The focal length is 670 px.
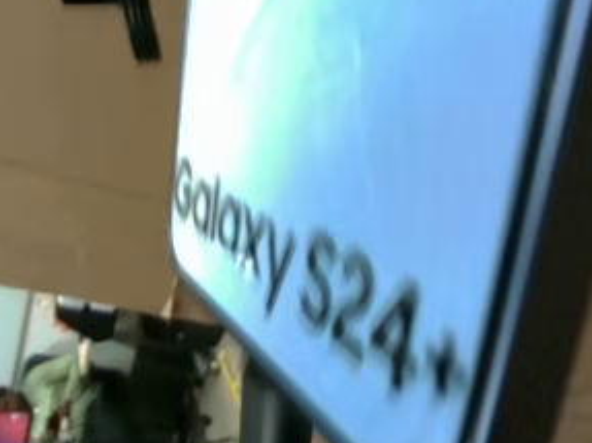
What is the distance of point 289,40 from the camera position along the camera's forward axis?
7.2cm

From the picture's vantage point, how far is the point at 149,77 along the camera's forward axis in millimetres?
798

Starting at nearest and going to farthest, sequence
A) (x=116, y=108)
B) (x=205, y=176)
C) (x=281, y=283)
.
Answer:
(x=281, y=283) → (x=205, y=176) → (x=116, y=108)

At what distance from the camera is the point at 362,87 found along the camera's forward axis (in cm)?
6.1

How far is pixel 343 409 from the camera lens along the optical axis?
59mm

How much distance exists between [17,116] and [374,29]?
775mm

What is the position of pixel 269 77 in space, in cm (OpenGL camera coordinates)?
(-0.3, 1.6, -7.6)

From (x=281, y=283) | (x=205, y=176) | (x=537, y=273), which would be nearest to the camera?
(x=537, y=273)

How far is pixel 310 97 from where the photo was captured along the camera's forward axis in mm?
69

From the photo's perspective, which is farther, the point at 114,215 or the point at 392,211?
the point at 114,215

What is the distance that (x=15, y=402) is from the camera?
291.8 centimetres

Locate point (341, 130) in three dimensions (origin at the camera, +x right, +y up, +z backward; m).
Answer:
(0.004, 0.008, -0.064)

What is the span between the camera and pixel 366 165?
61mm

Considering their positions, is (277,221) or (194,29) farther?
(194,29)

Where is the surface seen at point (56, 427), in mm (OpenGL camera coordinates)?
(-1184, -1020, -3223)

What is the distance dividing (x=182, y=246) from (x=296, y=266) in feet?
0.113

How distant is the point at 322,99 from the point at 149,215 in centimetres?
78.7

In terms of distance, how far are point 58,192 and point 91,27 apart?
19.1 cm

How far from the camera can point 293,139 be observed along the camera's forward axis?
0.235ft

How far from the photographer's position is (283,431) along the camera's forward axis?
3.17 inches

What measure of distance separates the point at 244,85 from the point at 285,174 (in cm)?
1.5

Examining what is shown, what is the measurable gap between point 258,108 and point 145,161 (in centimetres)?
76.2

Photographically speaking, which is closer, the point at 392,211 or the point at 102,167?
the point at 392,211
